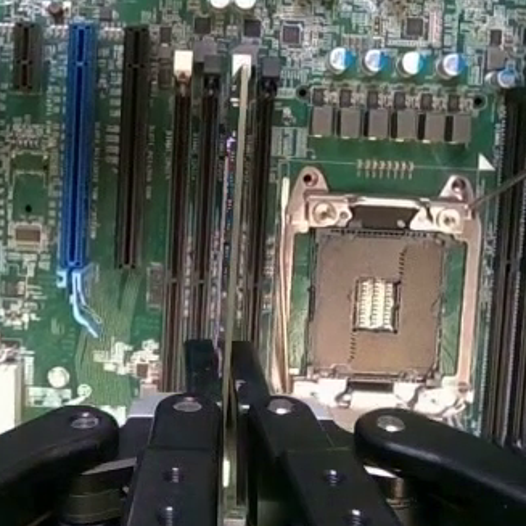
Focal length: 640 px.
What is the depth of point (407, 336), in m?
0.24
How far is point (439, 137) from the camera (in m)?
0.23
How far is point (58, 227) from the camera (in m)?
0.24
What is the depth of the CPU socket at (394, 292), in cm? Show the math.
True size ≈ 7.5 cm
Endpoints: (280, 284), (476, 298)
Size in pixels = √((476 - 280)² + (298 - 284)²) = 196 px
Depth = focal length · true size / size in pixels = 640 · 7.5 / 196 = 24.5 cm
